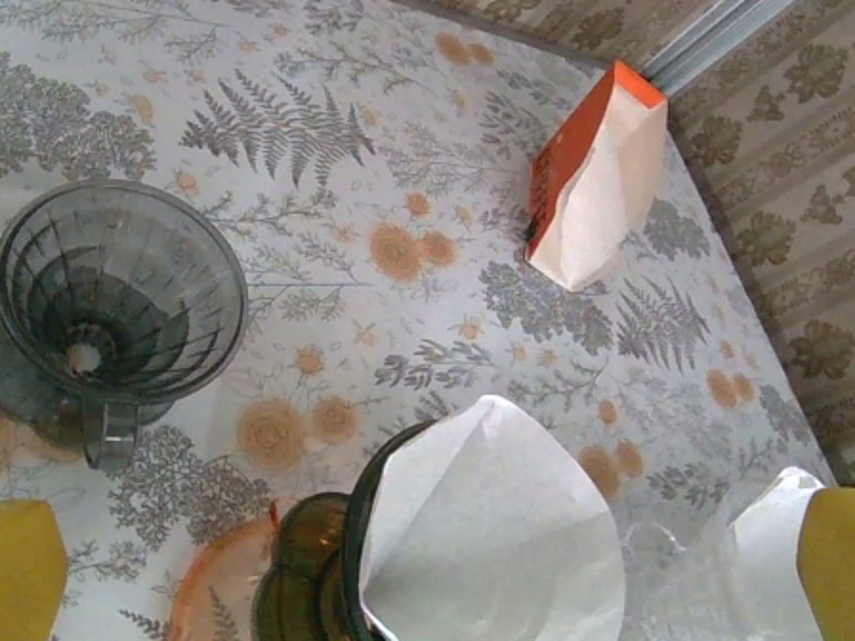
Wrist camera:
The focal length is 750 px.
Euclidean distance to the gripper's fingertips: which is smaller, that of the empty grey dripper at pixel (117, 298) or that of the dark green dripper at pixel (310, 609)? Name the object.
The dark green dripper.
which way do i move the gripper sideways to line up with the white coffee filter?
Right.
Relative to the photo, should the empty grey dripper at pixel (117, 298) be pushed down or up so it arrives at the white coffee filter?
Down.
